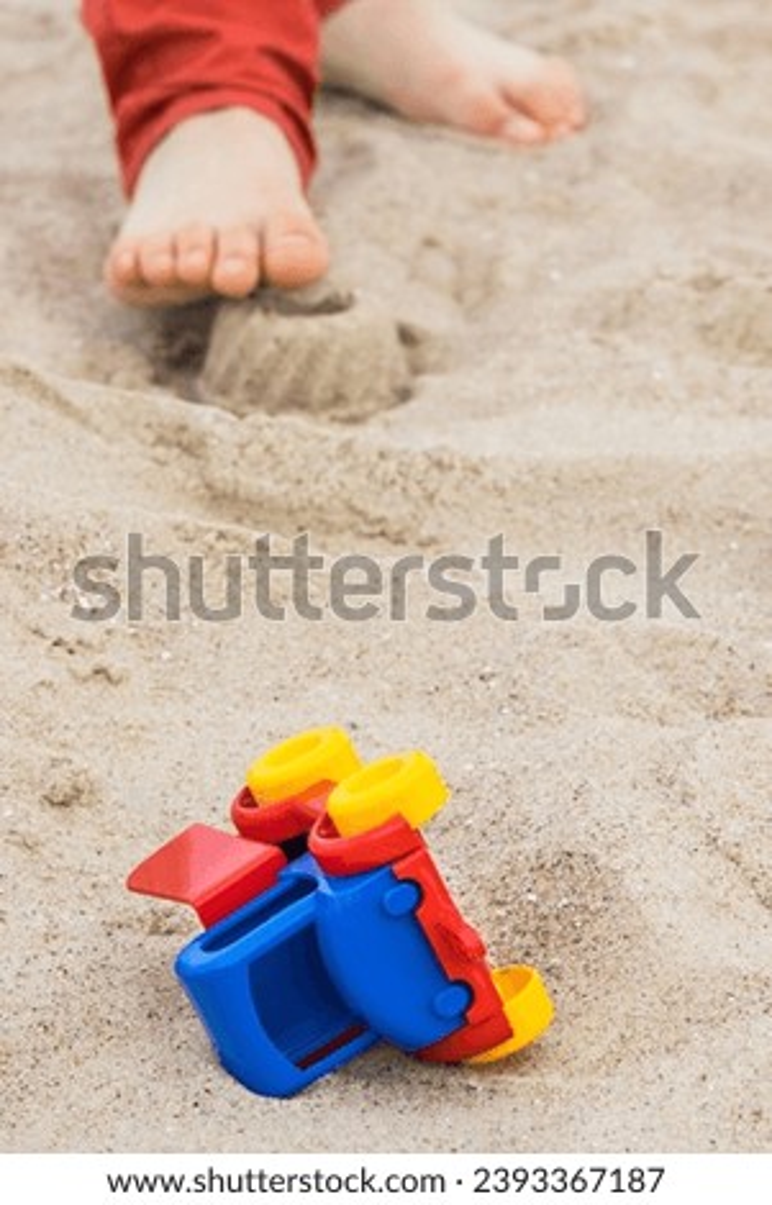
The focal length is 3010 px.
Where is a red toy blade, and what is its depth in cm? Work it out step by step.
Location: (209, 872)
Edge pixels: (129, 875), (285, 862)
Apparent span = √((285 - 129)² + (875 - 862)²) = 157 px
Real span ≈ 4.7 cm
Depth = focal length · real span / apparent span = 3010 · 4.7 / 157 = 90.1 cm
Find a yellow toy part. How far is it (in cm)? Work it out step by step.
Location: (388, 793)
Edge pixels: (329, 814), (439, 778)
Apparent span = √((439 - 329)² + (814 - 778)²) = 116 px
Real span ≈ 3.4 cm
Depth = focal length · real span / apparent span = 3010 · 3.4 / 116 = 88.2 cm
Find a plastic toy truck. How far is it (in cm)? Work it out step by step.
Location: (334, 924)
Edge pixels: (232, 806), (468, 1057)
Apparent span = √((468 - 232)² + (1057 - 806)²) = 345 px
Real span ≈ 10.4 cm
Depth = focal length · real span / apparent span = 3010 · 10.4 / 345 = 90.7 cm
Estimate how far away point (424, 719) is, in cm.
106.7
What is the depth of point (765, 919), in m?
0.956
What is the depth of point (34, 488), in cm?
115.0
